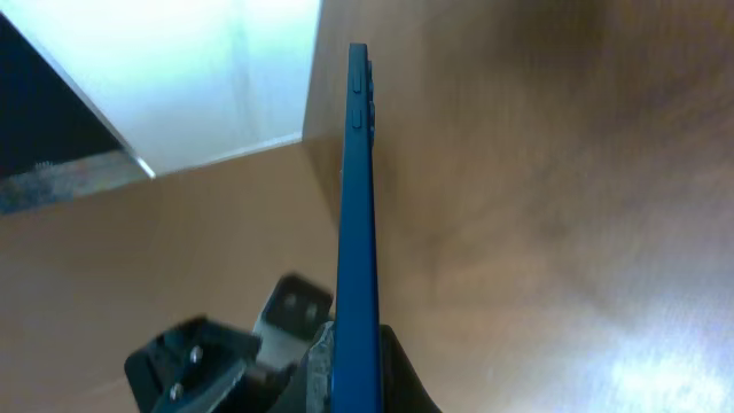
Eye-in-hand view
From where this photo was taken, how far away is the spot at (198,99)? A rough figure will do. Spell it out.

Twenty-six inches

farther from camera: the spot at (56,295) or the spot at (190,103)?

The spot at (56,295)

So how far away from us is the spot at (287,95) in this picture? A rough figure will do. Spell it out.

Thirty inches

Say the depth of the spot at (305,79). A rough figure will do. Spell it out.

Twenty-nine inches

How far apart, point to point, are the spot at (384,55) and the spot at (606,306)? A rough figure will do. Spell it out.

Thirteen inches

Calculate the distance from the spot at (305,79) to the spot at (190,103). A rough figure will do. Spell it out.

Eight inches

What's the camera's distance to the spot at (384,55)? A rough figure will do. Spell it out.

Seventeen inches

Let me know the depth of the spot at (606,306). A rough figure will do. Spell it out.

Nine inches

